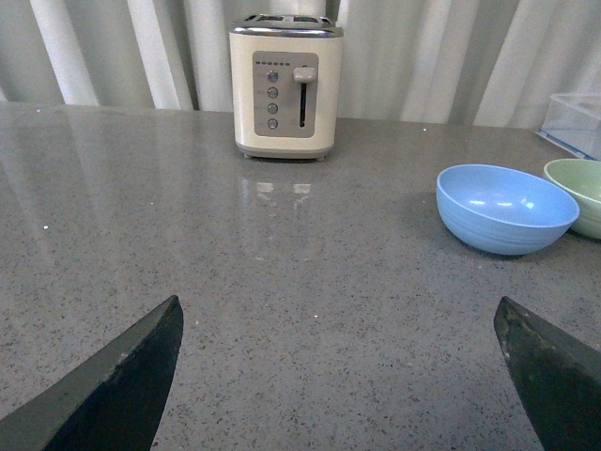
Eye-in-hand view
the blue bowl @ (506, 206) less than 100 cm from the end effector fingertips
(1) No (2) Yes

2

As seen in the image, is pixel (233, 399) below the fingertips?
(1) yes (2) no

1

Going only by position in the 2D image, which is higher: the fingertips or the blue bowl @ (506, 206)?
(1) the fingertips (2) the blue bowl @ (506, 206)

2

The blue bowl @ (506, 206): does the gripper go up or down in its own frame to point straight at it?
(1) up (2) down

2

